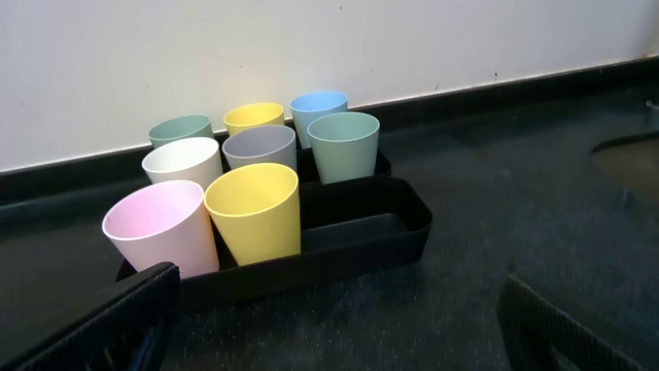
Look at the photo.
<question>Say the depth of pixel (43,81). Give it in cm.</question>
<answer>44.7</answer>
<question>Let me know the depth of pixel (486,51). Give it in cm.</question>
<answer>53.7</answer>
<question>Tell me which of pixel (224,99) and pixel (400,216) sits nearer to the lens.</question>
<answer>pixel (400,216)</answer>
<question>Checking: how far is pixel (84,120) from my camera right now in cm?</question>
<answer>48.1</answer>
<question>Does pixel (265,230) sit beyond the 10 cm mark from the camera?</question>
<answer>yep</answer>
